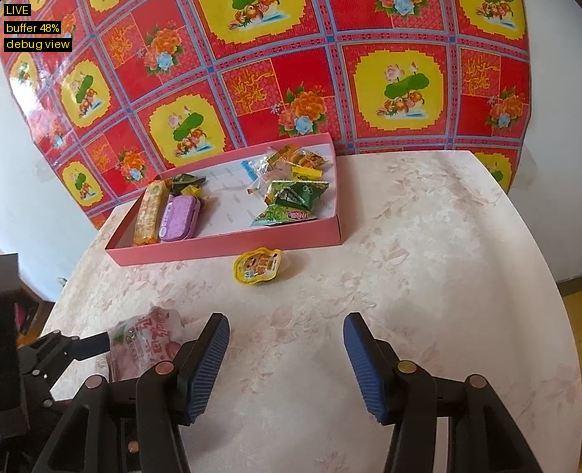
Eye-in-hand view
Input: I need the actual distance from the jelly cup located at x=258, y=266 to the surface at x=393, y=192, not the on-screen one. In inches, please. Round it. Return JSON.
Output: {"estimate_in": 6}
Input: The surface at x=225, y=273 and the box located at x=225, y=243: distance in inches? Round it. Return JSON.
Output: {"estimate_in": 1}
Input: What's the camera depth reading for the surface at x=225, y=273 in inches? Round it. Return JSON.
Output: {"estimate_in": 9}
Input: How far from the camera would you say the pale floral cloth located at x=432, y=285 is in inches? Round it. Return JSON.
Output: {"estimate_in": 6}
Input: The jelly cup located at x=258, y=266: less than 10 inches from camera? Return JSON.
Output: {"estimate": true}
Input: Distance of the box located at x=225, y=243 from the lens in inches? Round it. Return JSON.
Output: {"estimate_in": 9}
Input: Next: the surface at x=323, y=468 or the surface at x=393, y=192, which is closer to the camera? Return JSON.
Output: {"estimate": "surface at x=323, y=468"}
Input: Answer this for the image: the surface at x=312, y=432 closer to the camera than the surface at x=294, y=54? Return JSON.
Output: {"estimate": true}
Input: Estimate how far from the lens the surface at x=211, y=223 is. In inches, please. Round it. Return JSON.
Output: {"estimate_in": 11}
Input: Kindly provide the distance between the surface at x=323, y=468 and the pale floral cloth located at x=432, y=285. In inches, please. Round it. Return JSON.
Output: {"estimate_in": 6}
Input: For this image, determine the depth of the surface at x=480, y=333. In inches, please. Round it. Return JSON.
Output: {"estimate_in": 5}
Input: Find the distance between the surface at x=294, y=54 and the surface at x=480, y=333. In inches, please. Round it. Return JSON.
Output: {"estimate_in": 13}
